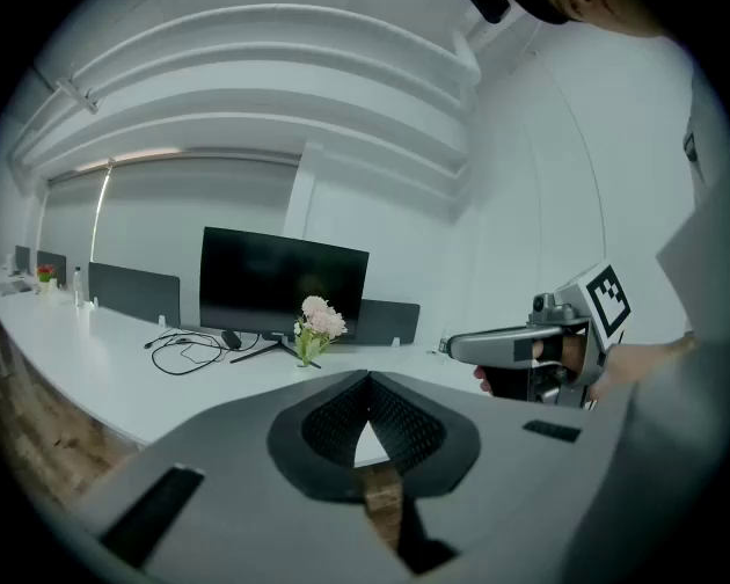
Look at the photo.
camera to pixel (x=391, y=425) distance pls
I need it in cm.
8.2 centimetres.
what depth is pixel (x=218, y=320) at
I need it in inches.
20.5 inches.
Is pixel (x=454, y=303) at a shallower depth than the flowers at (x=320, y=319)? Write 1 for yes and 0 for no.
0
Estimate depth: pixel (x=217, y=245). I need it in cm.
47.9 centimetres.
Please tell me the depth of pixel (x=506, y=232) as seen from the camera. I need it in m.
0.758 metres.
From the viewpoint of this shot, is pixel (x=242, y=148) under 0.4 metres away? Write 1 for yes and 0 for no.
0
